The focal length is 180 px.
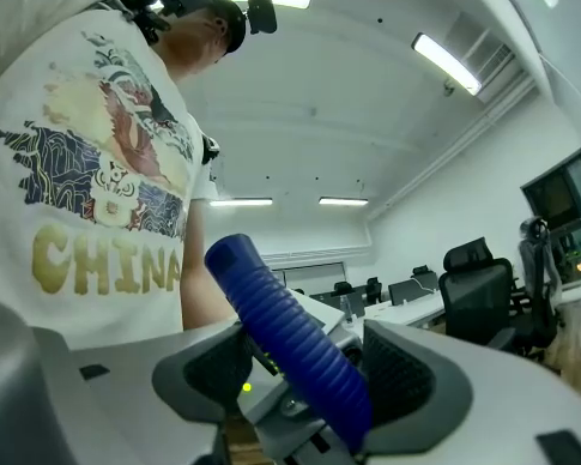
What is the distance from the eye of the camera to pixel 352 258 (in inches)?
198.22

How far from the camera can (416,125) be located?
2.589 meters

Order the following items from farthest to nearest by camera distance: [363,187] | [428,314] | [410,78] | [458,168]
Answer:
[363,187] > [458,168] > [410,78] > [428,314]

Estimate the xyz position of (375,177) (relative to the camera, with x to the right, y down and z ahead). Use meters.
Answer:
(2.075, -1.349, 4.037)

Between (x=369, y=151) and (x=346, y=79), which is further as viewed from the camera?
(x=369, y=151)

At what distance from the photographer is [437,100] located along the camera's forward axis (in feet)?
6.689

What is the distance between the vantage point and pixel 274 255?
458.0cm

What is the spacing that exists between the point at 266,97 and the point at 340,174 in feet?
7.634

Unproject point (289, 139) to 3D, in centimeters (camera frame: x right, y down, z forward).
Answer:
(-3.8, -161.7, 294.0)

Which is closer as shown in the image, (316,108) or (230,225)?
(316,108)

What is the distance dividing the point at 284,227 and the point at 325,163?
200.4 centimetres

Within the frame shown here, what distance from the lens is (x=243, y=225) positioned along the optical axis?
4670 mm

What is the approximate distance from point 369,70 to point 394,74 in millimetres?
411

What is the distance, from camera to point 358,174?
3905mm

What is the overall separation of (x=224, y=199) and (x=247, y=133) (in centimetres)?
134.2

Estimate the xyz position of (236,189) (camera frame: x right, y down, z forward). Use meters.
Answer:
(-1.257, -0.982, 4.074)

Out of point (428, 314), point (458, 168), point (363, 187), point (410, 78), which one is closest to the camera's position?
point (428, 314)

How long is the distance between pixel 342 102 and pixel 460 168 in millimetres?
2505

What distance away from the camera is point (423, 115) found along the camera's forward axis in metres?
2.378

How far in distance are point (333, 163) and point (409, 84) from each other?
202.0cm

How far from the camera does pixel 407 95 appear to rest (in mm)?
2084

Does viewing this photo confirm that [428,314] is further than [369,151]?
No

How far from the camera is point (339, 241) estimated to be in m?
4.935
